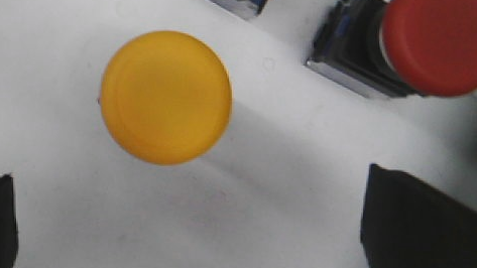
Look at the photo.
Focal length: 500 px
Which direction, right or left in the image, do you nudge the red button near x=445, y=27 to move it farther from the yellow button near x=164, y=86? Right.
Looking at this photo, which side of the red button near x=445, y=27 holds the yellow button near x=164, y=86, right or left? Left.
